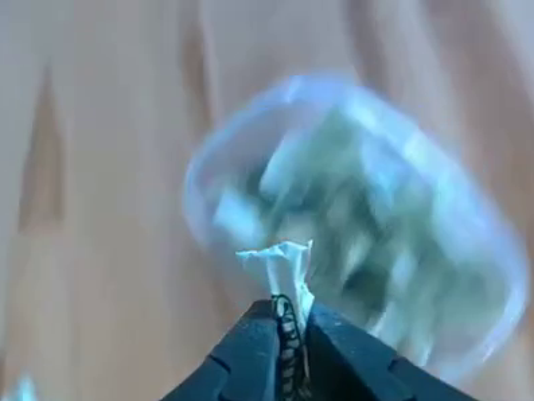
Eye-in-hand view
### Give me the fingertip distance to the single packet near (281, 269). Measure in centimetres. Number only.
1.6

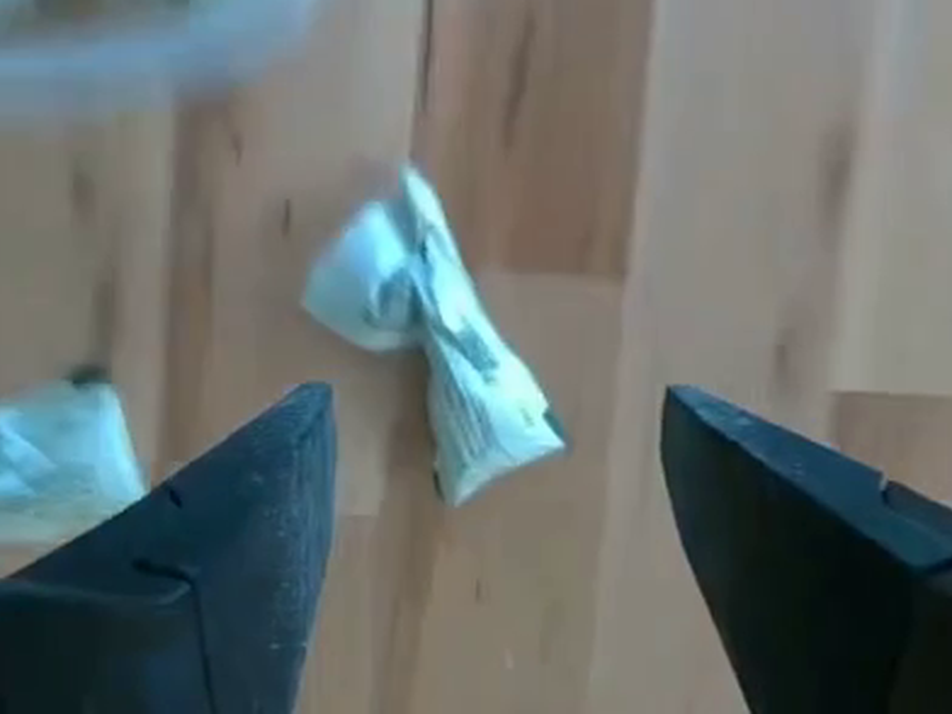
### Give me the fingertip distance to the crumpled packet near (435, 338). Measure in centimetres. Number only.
3.7

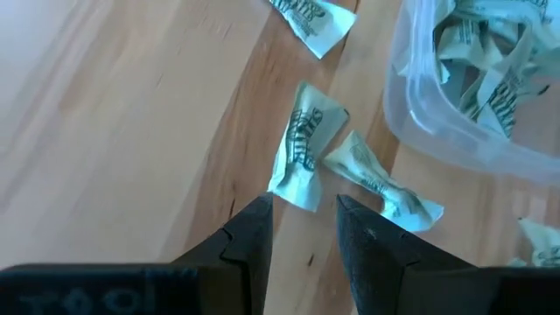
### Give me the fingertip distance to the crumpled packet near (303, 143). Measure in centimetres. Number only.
3.2

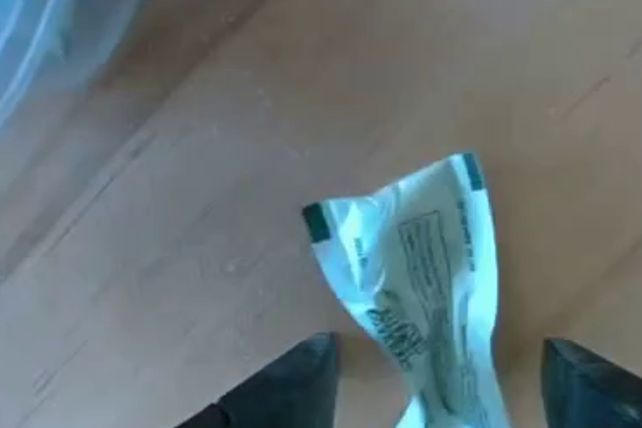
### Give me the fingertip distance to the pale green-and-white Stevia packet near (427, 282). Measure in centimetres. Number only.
2.1

